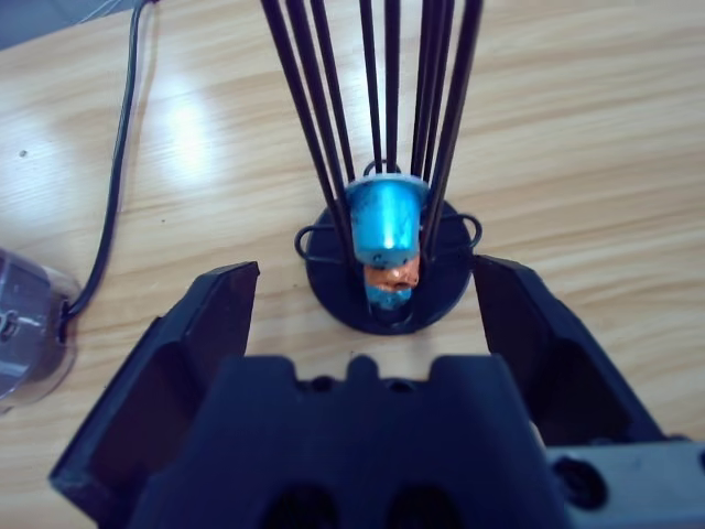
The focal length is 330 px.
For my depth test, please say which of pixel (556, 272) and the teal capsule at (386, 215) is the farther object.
pixel (556, 272)
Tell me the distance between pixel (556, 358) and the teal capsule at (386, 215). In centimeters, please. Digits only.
6.6
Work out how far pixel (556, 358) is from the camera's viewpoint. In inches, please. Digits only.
3.1
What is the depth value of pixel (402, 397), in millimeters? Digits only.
52
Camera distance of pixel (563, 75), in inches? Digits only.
10.4
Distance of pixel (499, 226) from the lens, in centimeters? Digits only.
22.4
